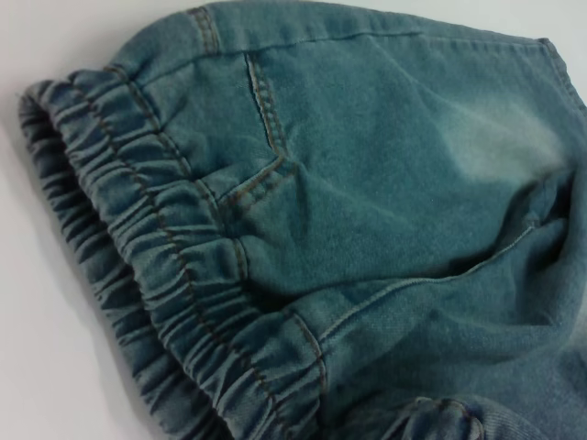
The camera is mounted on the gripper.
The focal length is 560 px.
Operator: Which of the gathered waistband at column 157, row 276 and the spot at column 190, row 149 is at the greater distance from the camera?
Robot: The spot at column 190, row 149
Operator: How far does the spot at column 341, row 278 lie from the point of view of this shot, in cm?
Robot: 23.8 cm
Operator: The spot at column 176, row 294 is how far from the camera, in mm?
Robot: 202 mm
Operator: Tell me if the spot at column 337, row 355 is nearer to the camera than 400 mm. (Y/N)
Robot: Y
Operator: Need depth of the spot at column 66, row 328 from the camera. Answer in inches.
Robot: 7.6 in
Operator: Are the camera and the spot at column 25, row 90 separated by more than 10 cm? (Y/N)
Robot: Y
